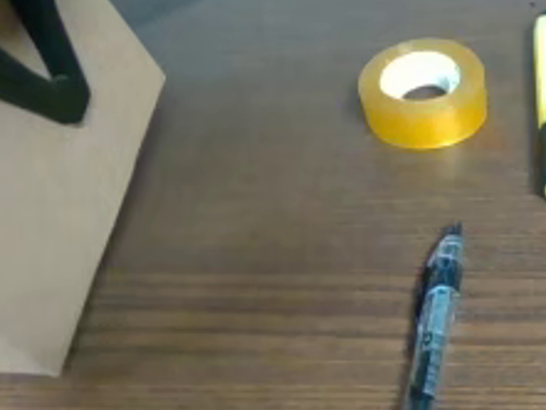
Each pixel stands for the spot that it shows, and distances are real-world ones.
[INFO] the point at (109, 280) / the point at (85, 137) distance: 6 cm.
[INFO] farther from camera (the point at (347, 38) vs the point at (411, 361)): The point at (347, 38).
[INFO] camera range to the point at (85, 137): 30 cm.
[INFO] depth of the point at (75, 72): 29 cm.
